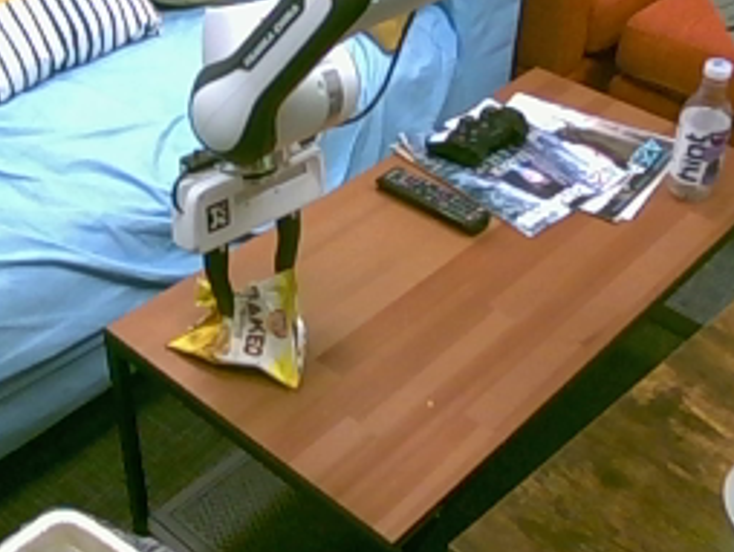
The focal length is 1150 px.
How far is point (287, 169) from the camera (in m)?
1.265
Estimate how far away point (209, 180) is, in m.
1.188
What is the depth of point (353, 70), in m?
1.127
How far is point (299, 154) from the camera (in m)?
1.254
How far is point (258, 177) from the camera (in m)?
1.216
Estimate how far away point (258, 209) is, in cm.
124.4
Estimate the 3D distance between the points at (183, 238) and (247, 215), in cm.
7.9
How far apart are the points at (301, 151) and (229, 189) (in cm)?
10.1
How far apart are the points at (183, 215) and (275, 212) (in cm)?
12.3
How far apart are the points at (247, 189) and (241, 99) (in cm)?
21.0
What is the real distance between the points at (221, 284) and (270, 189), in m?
0.117
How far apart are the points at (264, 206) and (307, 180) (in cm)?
6.8
